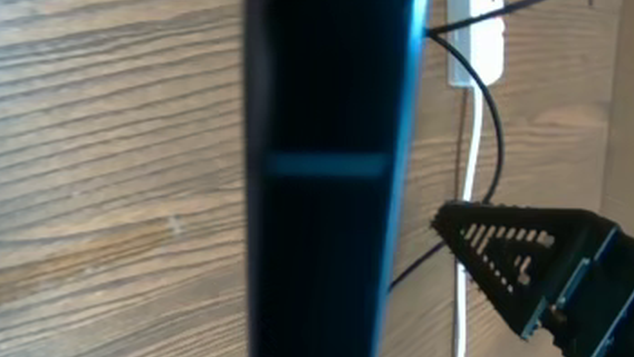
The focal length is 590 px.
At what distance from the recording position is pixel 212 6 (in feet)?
1.130

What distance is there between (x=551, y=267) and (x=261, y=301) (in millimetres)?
261

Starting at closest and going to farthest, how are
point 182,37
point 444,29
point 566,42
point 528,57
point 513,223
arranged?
point 513,223 → point 182,37 → point 444,29 → point 528,57 → point 566,42

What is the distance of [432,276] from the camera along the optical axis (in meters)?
0.564

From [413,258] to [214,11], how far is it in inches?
11.59

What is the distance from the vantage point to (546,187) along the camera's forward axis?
74.3 cm

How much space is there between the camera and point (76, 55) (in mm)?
287

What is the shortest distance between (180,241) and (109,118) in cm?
8.4

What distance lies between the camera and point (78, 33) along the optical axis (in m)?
0.287

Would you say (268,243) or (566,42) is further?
(566,42)

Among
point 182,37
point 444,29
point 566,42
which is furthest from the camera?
point 566,42

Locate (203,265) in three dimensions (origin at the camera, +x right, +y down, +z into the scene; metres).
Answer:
(-0.071, 0.054, 0.359)

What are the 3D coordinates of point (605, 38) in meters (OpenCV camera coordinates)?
(0.381, -0.183, 0.822)

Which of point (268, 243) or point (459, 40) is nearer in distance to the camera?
point (268, 243)

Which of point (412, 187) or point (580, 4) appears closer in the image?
point (412, 187)

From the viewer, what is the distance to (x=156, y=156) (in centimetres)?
32.6

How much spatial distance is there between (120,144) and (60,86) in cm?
4.3

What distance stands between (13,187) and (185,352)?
14.8 cm

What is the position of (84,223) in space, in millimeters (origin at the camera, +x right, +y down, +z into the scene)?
(-121, 23, 297)

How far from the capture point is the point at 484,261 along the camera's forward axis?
0.307 meters

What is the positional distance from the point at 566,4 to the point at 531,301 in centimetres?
53.5

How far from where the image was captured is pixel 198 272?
0.356 m

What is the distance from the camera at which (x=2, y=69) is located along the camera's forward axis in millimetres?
261
